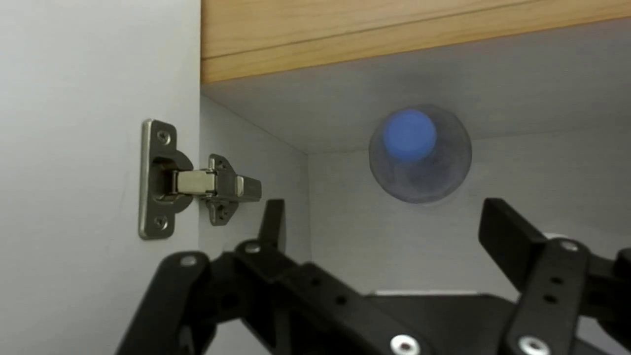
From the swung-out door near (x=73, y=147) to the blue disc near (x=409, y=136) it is 169 mm.
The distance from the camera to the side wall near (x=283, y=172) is 399 mm.
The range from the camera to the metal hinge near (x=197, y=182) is 209 mm.
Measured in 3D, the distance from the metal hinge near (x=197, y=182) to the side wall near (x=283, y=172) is 193 mm.
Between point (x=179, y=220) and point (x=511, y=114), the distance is 303 mm.
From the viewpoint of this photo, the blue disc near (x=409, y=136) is 214 mm away.
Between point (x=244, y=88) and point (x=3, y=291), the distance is 167 mm.
